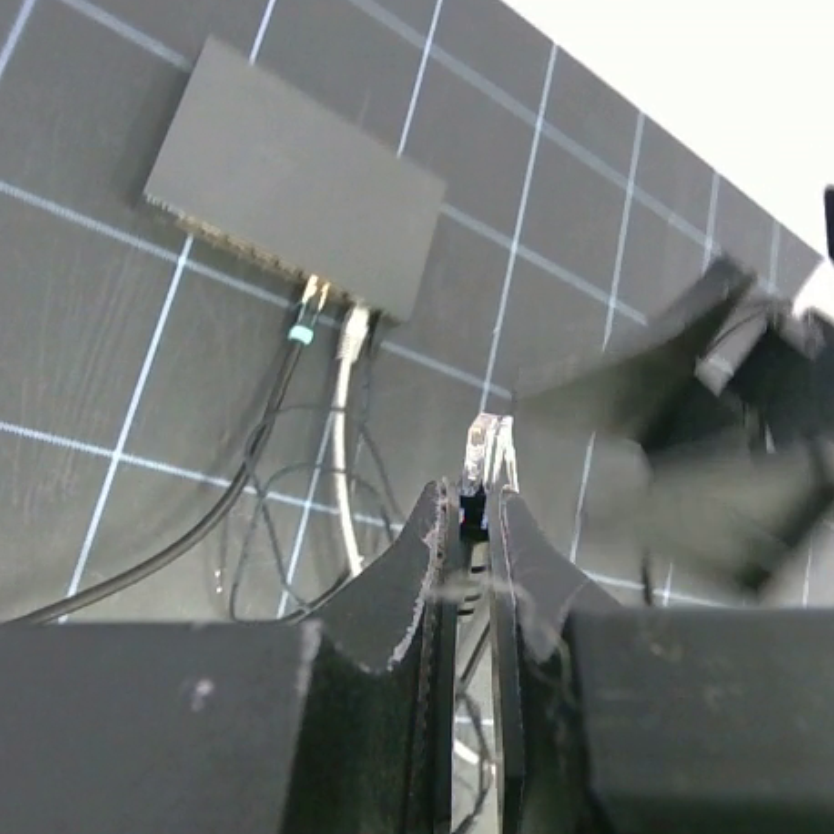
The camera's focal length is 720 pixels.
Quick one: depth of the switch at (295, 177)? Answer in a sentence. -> The switch at (295, 177) sits 0.396 m from the camera.
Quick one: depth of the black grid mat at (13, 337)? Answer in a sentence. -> The black grid mat at (13, 337) sits 0.329 m from the camera.
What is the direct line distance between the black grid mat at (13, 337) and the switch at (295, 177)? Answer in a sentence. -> In the real scene, the black grid mat at (13, 337) and the switch at (295, 177) are separated by 0.163 m, point to point.
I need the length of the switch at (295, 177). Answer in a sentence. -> The longest visible dimension of the switch at (295, 177) is 0.154 m.
